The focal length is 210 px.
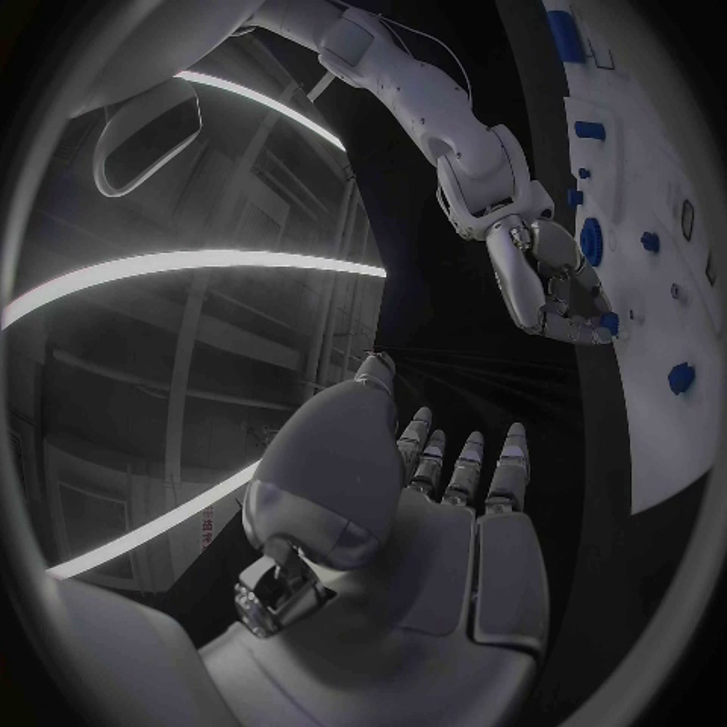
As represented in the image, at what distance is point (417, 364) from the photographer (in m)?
1.282

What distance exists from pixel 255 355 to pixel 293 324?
24.64 inches

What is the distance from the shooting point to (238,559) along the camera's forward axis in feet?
2.007

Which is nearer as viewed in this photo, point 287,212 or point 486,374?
point 486,374

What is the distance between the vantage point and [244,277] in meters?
2.011

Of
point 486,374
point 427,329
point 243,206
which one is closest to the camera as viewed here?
point 486,374

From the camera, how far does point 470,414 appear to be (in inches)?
35.56

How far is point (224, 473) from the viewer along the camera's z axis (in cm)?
208.8

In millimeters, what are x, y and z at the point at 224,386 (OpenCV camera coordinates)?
(-1607, 198, 2002)

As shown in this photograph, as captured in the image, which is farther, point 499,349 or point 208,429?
point 208,429

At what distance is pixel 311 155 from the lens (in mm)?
2412

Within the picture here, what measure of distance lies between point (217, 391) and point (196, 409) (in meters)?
0.342

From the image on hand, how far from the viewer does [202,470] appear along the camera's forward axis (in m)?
1.898

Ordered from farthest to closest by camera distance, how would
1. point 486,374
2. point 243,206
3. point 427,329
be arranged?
point 243,206 → point 427,329 → point 486,374

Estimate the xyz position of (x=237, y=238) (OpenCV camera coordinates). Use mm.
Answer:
(-1475, -1148, 1898)

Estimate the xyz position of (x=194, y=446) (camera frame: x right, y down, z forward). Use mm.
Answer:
(-2033, 764, 1853)

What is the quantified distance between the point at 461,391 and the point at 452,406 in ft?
0.280

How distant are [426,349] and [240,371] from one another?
2021 millimetres

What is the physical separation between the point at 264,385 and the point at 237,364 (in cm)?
39.9

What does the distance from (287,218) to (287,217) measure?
18 mm

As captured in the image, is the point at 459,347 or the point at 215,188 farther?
the point at 215,188

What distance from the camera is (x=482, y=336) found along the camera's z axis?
3.537 feet

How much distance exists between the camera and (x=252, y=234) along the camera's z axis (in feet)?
6.668
